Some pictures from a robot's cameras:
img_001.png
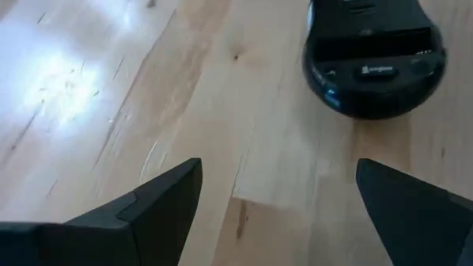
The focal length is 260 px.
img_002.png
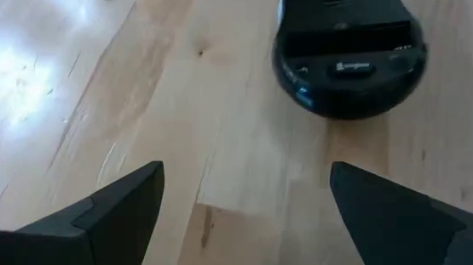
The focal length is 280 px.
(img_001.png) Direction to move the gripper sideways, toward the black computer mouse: right.
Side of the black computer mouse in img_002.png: right.
